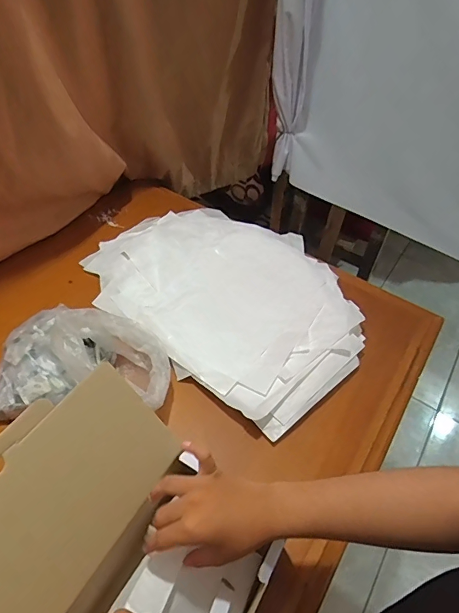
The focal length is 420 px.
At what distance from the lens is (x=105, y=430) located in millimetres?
438

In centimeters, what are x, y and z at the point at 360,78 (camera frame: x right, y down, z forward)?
(36.5, -63.6, 116.2)

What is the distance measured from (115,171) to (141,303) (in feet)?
1.154

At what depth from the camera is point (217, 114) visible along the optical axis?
106.9 centimetres

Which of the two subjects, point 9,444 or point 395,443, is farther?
point 395,443

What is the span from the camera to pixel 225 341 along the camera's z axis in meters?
0.692

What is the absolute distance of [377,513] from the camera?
376 mm

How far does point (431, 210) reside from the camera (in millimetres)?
1190

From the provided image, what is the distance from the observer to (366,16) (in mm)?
1014

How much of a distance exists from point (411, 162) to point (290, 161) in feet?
1.146

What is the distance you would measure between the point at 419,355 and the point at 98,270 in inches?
24.26

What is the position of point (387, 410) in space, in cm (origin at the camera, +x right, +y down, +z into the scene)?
(25.5, 16.7, 67.0)

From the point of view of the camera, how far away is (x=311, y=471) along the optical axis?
1.944 ft

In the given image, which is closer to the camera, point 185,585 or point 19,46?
point 185,585

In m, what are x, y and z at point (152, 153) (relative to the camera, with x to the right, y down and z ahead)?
(-0.185, -0.369, 1.001)

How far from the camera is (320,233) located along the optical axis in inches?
71.62

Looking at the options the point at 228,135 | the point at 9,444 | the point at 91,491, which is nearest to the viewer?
the point at 9,444

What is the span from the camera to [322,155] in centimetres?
137.8

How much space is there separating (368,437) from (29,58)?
75.2 centimetres

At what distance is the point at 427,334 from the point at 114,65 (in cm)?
78.2

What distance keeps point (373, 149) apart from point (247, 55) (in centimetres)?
47.1

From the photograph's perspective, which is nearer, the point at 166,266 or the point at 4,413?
the point at 4,413

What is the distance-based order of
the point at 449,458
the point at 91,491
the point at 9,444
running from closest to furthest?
the point at 9,444 < the point at 91,491 < the point at 449,458
